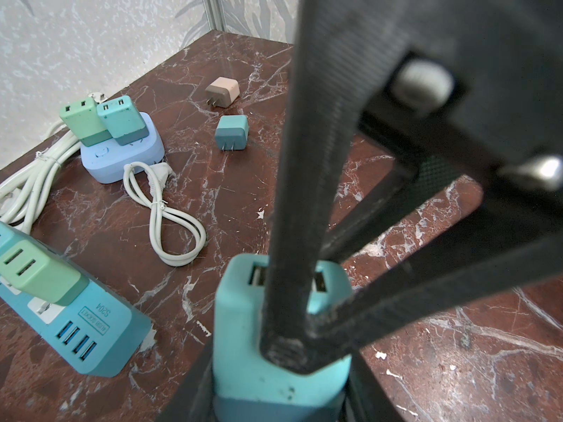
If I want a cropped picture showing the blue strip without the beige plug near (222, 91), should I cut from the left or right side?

right

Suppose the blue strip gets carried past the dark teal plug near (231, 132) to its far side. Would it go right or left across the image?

right

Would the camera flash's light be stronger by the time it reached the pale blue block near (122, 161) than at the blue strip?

no

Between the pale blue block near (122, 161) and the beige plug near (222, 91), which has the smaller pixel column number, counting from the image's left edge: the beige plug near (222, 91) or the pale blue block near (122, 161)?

the pale blue block

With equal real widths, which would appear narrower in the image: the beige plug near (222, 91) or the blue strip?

the beige plug

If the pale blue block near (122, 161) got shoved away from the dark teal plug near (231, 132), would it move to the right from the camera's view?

no

